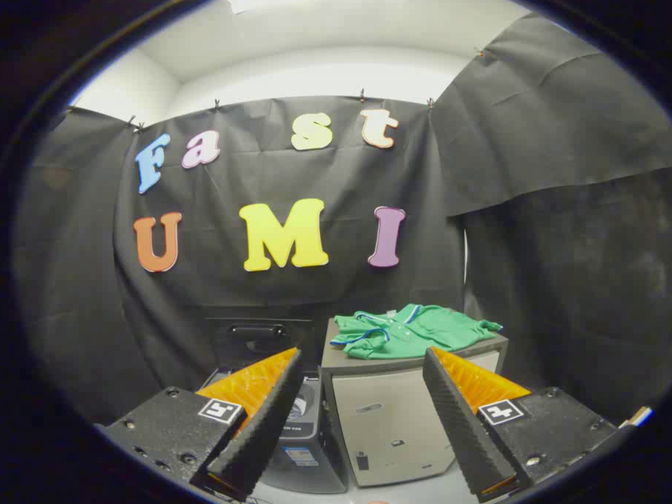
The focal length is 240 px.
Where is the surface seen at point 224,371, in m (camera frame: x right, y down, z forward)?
(-0.409, 0.466, 0.657)

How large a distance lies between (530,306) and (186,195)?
1.524 meters

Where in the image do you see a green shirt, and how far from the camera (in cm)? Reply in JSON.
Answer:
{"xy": [410, 331], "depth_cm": 49.5}

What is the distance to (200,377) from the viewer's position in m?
0.974

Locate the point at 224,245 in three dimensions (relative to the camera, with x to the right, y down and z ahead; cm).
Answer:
(-49.9, -3.5, 97.1)

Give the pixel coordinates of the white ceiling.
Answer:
(313,23)

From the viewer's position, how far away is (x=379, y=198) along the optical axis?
993 millimetres

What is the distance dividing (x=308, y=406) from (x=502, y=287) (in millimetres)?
800

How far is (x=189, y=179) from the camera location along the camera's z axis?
0.960 meters

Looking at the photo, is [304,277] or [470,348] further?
[304,277]

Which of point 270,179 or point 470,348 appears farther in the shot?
point 270,179

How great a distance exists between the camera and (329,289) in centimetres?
99.3

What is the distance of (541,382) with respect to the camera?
42.9cm

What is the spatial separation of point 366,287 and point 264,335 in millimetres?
509

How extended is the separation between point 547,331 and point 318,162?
1.160 metres

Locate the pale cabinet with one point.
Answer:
[399, 426]

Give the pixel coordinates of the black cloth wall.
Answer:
[553, 138]

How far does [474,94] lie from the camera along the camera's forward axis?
64.0cm

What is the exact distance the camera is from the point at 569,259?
406 mm

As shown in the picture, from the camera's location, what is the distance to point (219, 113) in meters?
0.955

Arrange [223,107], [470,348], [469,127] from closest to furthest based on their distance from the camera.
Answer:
[470,348], [469,127], [223,107]
